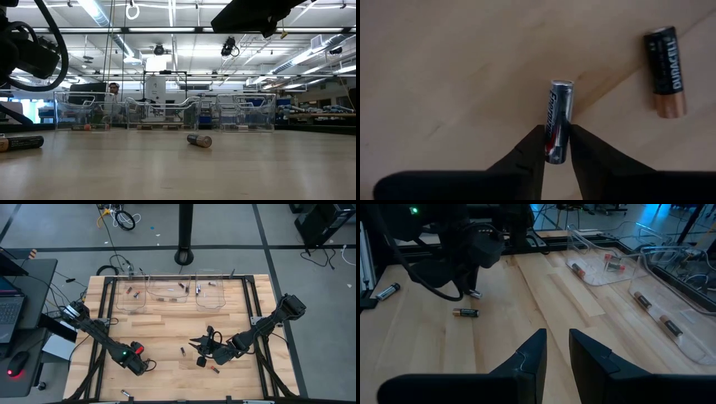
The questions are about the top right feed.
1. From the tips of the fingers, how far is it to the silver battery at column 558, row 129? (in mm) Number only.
16
